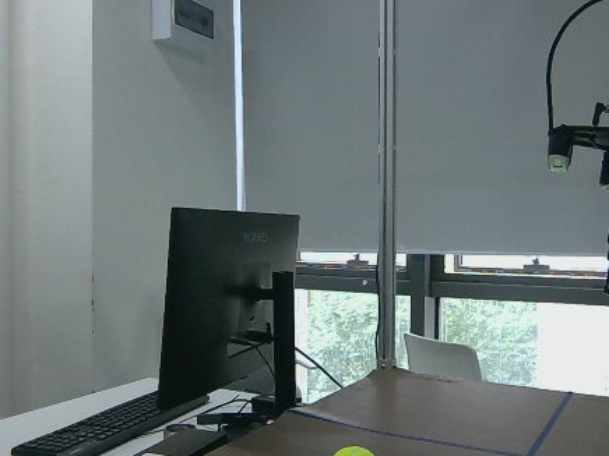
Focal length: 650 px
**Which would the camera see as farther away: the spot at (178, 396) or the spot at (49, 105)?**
the spot at (49, 105)

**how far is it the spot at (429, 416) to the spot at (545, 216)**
5.3 ft

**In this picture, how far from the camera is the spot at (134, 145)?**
8.1 ft

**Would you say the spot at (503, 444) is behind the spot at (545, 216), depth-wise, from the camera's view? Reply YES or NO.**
NO

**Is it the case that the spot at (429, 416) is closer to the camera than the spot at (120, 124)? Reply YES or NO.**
YES

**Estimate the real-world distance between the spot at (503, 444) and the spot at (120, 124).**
6.2 ft

